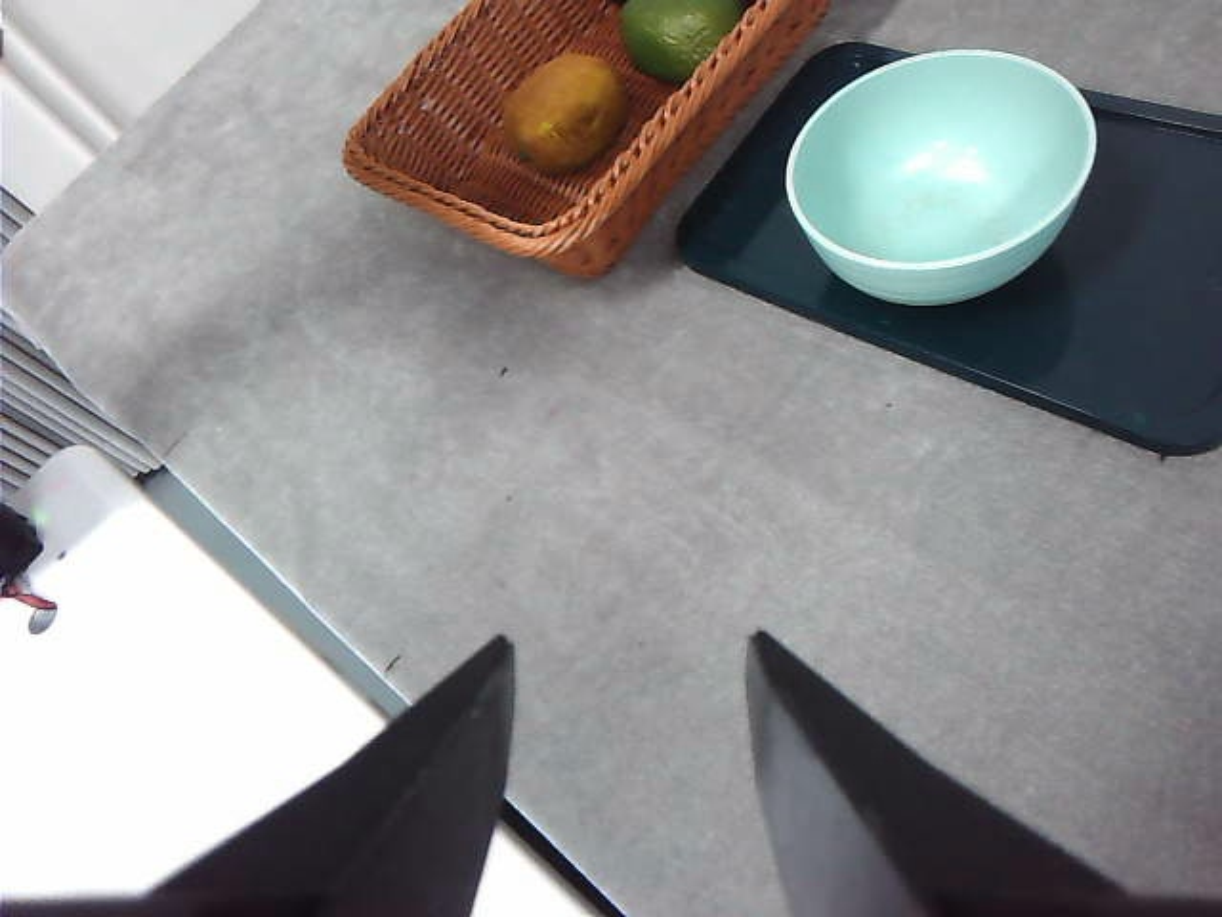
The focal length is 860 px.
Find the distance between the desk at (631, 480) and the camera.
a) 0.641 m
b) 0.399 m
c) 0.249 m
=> b) 0.399 m
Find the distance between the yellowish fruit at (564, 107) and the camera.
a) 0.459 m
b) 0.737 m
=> a) 0.459 m
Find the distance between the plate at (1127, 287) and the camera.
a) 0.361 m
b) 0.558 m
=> a) 0.361 m
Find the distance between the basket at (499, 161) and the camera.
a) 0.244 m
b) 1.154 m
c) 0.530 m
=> c) 0.530 m
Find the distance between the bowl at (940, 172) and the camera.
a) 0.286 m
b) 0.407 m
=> b) 0.407 m
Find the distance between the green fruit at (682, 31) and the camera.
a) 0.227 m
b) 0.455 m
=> b) 0.455 m
